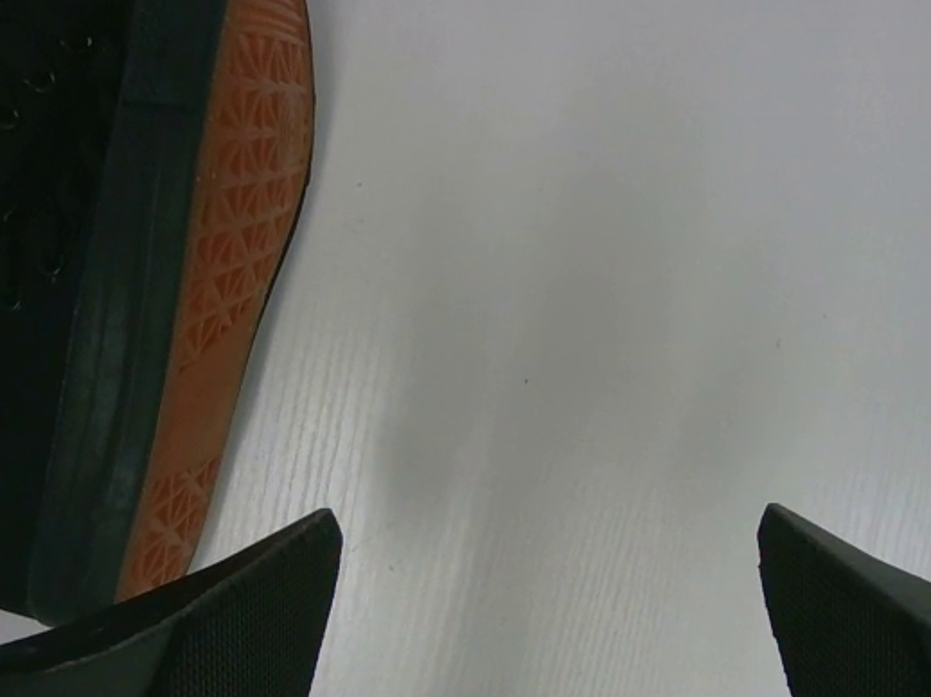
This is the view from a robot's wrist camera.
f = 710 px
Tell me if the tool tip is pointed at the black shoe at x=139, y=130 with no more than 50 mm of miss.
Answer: nope
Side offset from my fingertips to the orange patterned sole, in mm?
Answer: 88 left
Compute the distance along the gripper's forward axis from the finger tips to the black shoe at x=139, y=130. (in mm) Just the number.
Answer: 100
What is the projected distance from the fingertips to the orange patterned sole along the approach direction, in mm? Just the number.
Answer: 131
